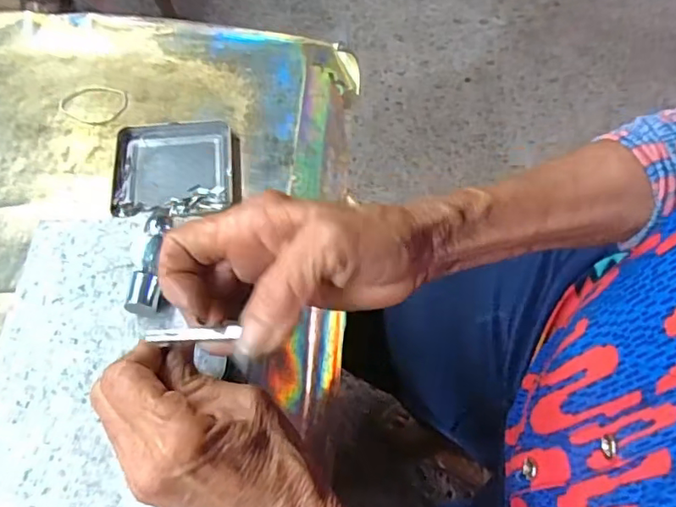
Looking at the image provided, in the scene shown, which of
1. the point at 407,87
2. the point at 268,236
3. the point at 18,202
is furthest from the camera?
the point at 407,87

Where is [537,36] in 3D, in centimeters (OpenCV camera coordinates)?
(50.7, -55.0, 140.5)

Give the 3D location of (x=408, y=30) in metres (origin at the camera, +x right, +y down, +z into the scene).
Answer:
(0.184, -0.579, 1.440)

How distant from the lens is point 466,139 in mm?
1222

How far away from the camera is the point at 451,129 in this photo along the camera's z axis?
124.2cm

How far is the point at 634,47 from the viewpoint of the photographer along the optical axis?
1.37 metres

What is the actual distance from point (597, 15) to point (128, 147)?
1.38 m

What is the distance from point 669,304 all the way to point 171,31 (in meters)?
0.51

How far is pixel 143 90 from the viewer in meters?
0.53

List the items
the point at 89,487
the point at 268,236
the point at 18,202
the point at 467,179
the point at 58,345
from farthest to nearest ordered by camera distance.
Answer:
the point at 467,179, the point at 18,202, the point at 58,345, the point at 89,487, the point at 268,236

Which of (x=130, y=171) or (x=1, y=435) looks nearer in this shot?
(x=1, y=435)

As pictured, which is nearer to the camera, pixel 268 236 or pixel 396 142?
pixel 268 236

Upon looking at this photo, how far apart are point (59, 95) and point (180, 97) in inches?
4.63

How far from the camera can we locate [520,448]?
0.33 meters

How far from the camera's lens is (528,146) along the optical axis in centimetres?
120.9

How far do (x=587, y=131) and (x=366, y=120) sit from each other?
492mm

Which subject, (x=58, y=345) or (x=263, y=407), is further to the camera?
(x=58, y=345)

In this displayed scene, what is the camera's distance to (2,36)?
1.848 ft

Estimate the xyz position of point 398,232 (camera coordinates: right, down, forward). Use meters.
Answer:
(0.025, -0.009, 0.229)

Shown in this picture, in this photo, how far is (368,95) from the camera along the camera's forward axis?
1.30 m

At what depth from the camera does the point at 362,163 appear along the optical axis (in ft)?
3.91

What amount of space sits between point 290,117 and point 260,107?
0.03 m

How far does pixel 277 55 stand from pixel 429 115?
772mm
